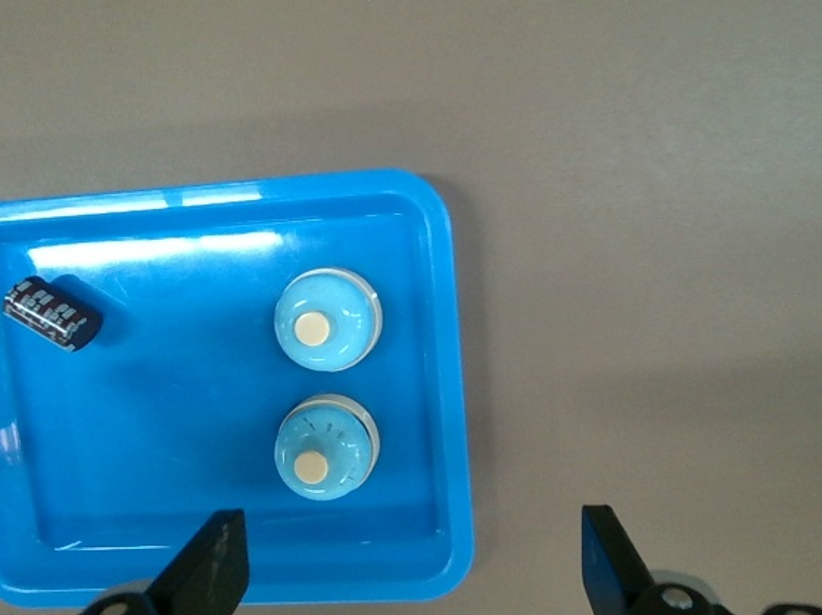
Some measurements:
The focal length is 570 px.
The gripper must shift which way to line up with the blue tray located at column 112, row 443, left or right?
left
How far forward along the approach axis does the blue tray sit relative to the gripper's fingertips in mm?
about 217 mm
